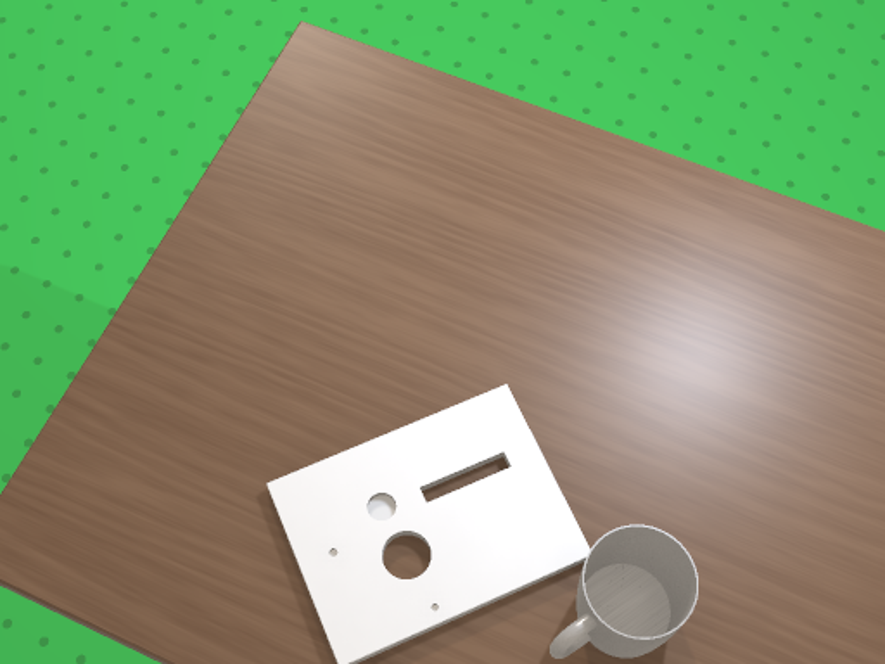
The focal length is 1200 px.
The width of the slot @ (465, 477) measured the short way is 1.2 cm.
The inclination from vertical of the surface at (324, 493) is 90 deg.
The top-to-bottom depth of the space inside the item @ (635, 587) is 7.7 cm.
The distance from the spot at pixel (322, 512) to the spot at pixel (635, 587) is 21.9 cm.
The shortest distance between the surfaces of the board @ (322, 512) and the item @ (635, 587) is 0.8 cm.
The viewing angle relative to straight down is 26 deg.
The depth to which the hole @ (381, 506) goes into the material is 0.6 cm.
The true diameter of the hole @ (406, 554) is 3.4 cm.
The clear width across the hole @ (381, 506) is 2.0 cm.
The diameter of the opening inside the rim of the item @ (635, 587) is 6.9 cm.
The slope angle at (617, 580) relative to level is 0 deg.
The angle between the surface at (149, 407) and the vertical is 90 deg.
